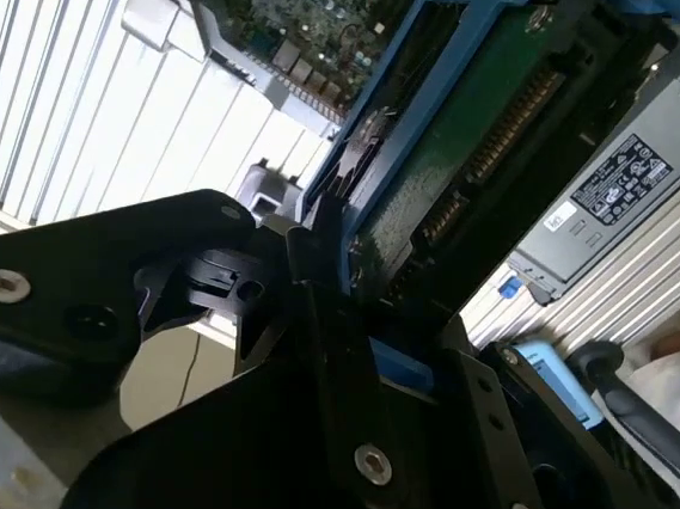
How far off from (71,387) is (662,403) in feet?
3.02

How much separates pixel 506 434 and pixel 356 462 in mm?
35

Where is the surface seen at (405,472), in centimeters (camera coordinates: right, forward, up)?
(1.0, 6.9, -3.2)

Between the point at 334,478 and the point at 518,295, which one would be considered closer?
the point at 334,478

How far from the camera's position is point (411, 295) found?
0.363 ft

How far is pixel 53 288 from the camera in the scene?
0.07 metres

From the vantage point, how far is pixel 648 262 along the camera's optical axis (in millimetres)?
599

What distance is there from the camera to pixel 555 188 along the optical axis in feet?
0.32

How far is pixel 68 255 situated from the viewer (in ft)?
0.25

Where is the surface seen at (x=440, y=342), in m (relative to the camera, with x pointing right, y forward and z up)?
(0.025, 0.116, -0.022)

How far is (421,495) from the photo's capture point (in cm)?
7.6

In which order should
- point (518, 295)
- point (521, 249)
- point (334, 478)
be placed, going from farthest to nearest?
point (518, 295)
point (521, 249)
point (334, 478)

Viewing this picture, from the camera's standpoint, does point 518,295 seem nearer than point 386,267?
No

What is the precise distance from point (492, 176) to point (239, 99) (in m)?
0.46

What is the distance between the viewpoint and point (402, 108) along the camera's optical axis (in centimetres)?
14.4

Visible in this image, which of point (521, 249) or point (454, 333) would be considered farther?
point (521, 249)

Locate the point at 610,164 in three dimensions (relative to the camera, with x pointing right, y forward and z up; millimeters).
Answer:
(211, 366, 71)

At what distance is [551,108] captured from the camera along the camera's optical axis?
0.09 metres

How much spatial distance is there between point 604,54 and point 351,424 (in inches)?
3.19

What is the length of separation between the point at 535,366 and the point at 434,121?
61.3 centimetres

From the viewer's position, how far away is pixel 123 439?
2.47 inches

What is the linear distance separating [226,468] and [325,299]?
1.58 inches

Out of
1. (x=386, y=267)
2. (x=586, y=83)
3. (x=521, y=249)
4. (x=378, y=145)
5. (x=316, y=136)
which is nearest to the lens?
(x=586, y=83)
